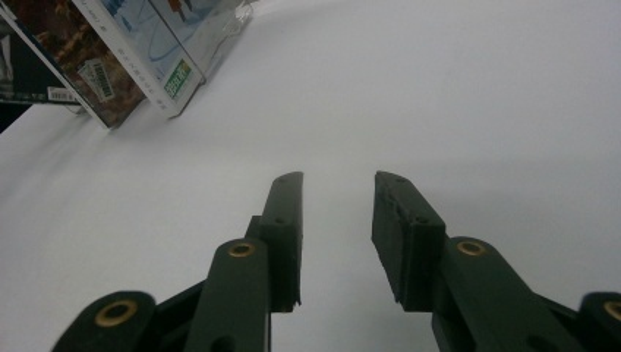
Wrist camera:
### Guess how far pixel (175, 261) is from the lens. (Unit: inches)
Approximately 7.4 in.

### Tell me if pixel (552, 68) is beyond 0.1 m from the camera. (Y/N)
Y.

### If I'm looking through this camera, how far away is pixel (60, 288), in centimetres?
Approximately 21.4 cm.

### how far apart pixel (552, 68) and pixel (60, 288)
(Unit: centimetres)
Approximately 33.1 cm.

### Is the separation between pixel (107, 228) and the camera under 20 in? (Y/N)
Y.

